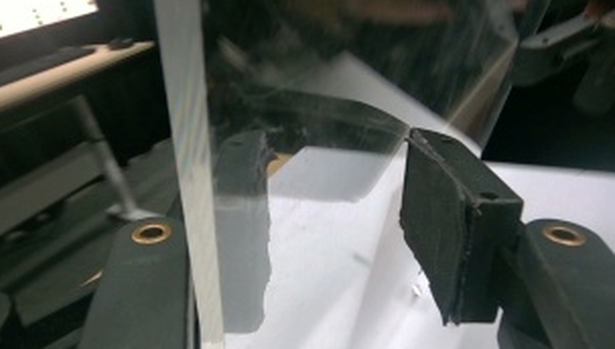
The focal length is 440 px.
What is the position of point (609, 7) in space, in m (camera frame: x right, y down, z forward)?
(0.189, -0.104, 0.277)

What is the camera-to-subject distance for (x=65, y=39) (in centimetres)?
172.1

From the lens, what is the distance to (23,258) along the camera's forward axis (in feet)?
6.19

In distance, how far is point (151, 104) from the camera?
8.133 ft

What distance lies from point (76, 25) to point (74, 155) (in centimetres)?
52.4

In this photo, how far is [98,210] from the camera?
7.069 ft

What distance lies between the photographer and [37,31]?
1629mm

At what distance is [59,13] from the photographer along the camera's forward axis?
1.66 m

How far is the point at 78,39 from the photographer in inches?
69.22

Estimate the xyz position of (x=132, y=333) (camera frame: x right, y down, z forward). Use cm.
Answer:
(-2.4, 2.2, 5.9)

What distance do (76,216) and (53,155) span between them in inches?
16.32

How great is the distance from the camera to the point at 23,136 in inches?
68.62

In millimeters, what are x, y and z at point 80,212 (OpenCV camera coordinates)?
(-1133, 188, 2171)

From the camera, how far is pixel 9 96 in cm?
115.7

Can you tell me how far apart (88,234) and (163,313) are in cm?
216.3

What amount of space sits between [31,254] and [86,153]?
51.9 centimetres
